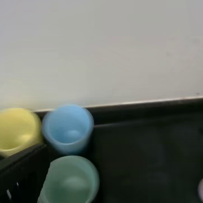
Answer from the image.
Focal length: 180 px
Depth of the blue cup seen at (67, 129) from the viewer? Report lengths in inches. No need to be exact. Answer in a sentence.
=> Relative to the camera, the blue cup seen at (67, 129) sits at a depth of 14 in.
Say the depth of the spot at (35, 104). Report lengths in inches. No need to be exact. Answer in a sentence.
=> From where the picture was taken, the spot at (35, 104) is about 13 in away.
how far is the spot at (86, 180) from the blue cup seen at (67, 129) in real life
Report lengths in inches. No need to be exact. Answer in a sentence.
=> The segment joining the blue cup seen at (67, 129) and the spot at (86, 180) has a length of 4 in.
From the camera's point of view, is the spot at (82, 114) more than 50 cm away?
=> No
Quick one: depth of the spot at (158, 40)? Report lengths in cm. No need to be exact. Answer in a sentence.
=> The spot at (158, 40) sits 28 cm from the camera.
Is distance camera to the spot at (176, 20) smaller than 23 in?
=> Yes
